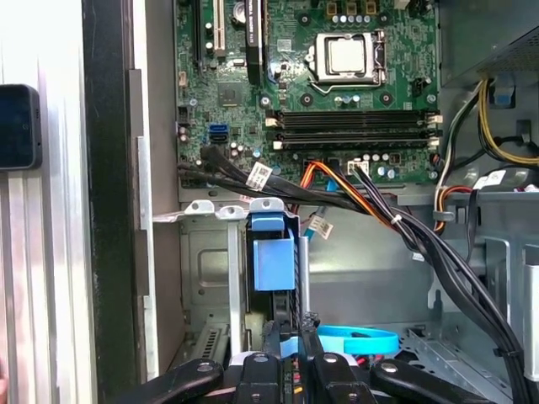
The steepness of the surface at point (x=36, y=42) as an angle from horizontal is 0°.
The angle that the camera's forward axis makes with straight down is 2°.
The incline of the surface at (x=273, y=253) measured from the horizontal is 5°.
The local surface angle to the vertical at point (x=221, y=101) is 89°.
